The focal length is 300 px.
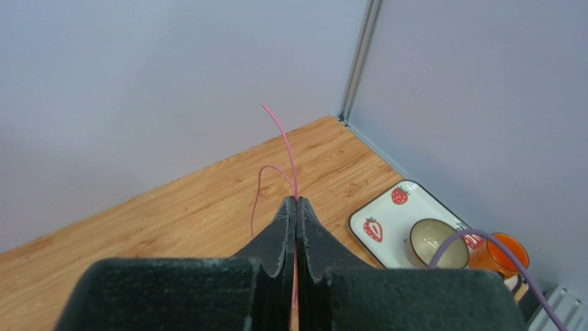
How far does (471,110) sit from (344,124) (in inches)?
16.44

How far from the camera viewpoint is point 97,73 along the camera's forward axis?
1.613 ft

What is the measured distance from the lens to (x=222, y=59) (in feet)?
2.037

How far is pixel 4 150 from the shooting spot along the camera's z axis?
48.3 centimetres

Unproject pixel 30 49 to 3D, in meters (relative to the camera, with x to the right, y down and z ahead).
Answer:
(-0.381, -0.169, 0.421)

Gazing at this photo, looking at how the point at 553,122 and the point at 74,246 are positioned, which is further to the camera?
the point at 74,246

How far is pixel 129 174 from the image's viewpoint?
0.668 m

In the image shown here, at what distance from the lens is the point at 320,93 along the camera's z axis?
0.904m

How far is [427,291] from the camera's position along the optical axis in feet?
0.102

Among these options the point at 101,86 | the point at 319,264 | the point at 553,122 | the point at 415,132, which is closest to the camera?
the point at 319,264

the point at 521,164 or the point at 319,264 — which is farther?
the point at 521,164

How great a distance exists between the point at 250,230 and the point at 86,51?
46.0cm

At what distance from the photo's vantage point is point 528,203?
677mm

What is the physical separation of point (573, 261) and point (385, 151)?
523 millimetres

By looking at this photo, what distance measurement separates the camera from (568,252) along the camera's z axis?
65.1 cm

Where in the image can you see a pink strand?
[290, 155]

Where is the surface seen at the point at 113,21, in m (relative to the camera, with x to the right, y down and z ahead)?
(-0.287, -0.228, 0.458)

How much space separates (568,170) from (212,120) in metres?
0.768
